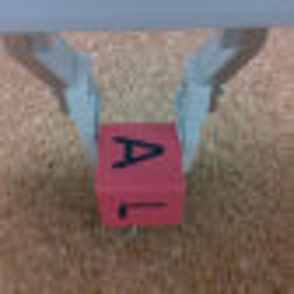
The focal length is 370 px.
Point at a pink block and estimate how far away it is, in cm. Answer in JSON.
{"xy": [141, 176], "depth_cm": 15.4}
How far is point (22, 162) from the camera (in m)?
0.19
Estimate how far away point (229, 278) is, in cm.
15.7
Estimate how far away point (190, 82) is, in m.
0.14
